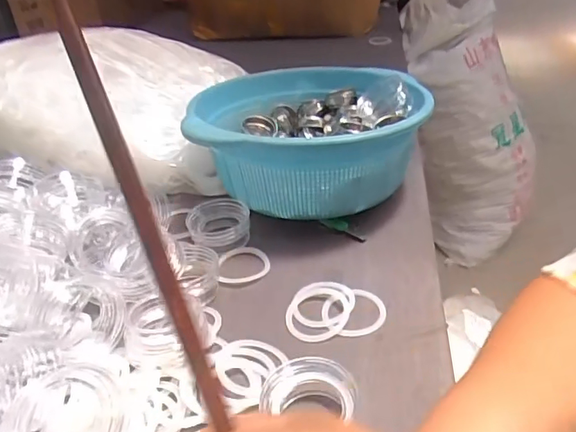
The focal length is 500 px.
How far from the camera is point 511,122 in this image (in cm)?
145.9

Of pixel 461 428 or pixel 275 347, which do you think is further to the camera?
pixel 275 347

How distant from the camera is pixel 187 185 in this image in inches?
25.60

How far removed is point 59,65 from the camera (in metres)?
0.675

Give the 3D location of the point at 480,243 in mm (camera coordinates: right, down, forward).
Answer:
(610, 87, 1550)

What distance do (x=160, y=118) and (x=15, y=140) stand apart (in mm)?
206

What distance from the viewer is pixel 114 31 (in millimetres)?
752

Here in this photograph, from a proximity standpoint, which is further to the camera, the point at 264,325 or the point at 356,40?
the point at 356,40

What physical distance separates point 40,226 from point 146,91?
262mm

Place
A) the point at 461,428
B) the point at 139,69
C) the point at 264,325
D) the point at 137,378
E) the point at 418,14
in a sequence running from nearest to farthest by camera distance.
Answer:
the point at 461,428, the point at 137,378, the point at 264,325, the point at 139,69, the point at 418,14

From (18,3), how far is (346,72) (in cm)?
74.3

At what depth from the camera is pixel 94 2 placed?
1421 mm

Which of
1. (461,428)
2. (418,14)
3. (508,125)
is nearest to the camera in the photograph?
(461,428)

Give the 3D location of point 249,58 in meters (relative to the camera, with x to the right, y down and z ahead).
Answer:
(-0.110, -0.454, 1.432)

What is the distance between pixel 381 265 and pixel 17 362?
32.3 cm

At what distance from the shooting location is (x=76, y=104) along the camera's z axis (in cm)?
64.7

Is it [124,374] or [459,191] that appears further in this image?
[459,191]

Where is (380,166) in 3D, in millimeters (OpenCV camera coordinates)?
(98, -53, 524)

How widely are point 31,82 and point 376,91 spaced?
18.08 inches

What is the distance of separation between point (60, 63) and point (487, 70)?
114.4 cm

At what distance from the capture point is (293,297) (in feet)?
1.586

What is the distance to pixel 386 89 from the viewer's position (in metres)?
0.640

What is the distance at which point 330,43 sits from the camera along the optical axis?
1361mm
